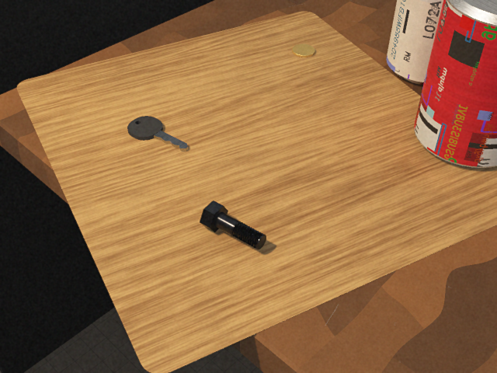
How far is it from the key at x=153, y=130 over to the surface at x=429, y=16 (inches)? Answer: About 8.6in.
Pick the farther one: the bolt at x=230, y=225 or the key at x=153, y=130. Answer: It's the key.
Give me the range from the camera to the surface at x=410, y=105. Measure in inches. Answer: It's about 18.5in away.
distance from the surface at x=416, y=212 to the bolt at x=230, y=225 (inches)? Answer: They're about 4.7in apart.
